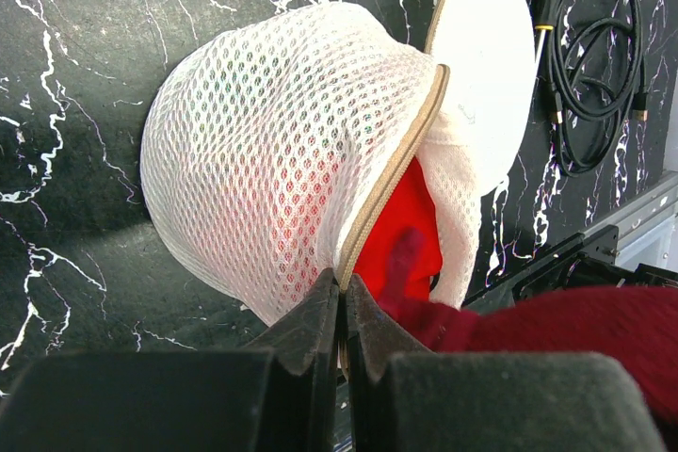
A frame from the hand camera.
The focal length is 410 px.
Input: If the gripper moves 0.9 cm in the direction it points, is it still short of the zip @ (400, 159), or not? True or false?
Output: true
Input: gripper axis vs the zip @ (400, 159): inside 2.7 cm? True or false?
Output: false
